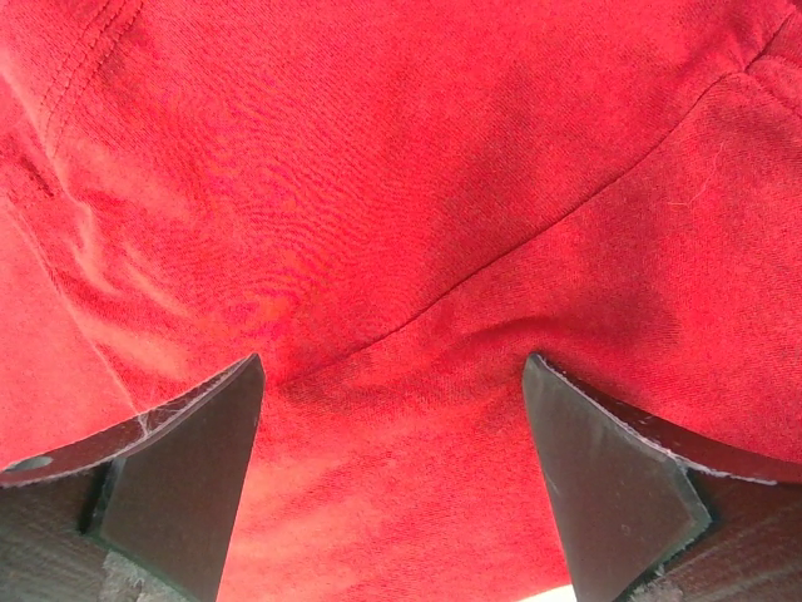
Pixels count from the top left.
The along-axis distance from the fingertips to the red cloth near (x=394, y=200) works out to 3.1 cm.
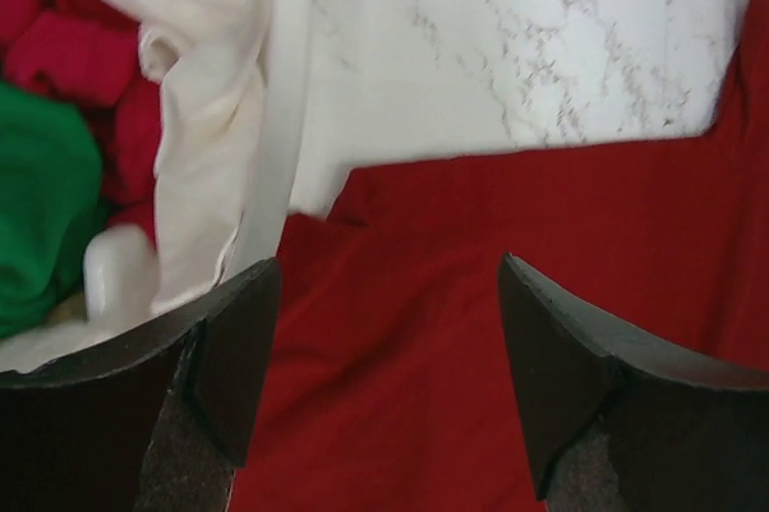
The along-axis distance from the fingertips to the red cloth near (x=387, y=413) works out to 2.4 cm.
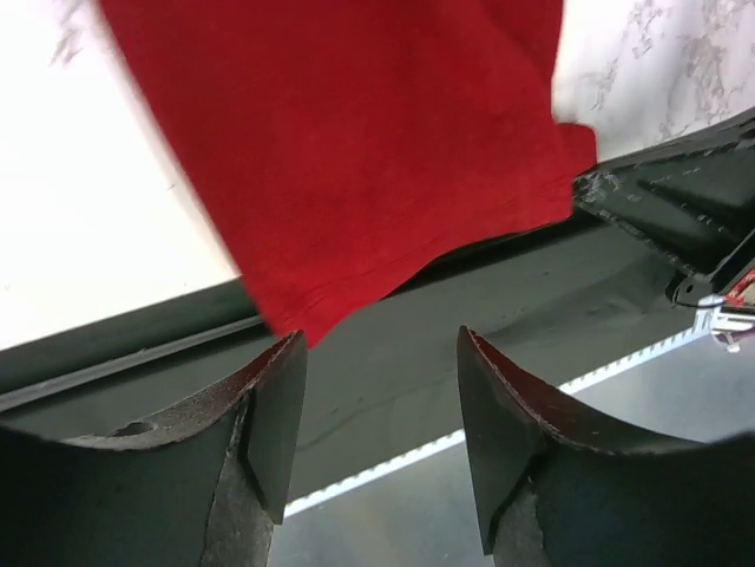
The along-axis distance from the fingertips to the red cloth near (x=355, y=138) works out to 8.4 cm.
